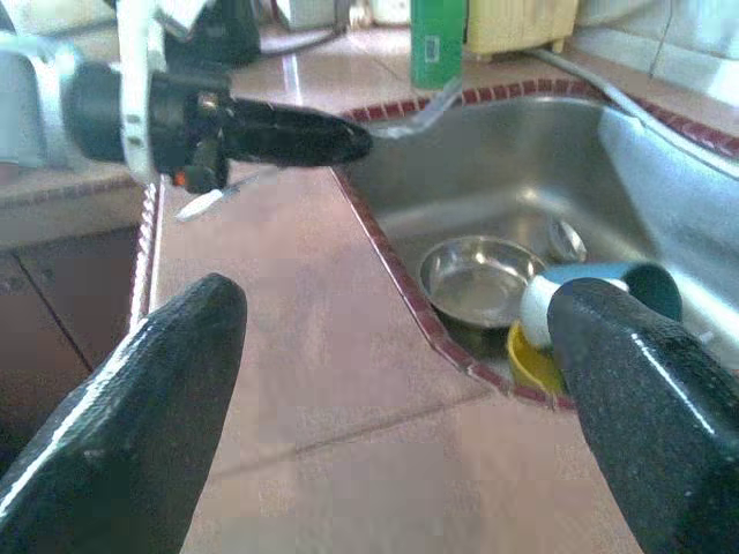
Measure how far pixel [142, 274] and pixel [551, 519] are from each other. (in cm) About 27.7 centimetres
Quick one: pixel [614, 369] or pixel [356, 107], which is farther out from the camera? Pixel [356, 107]
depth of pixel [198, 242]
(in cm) About 34.0 centimetres
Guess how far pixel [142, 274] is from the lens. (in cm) About 31.2 centimetres
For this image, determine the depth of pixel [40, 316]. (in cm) About 80.3 centimetres
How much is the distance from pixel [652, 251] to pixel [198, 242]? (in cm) About 44.9 centimetres
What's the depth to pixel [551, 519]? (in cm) About 17.3 centimetres
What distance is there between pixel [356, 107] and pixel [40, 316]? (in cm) About 67.5 centimetres
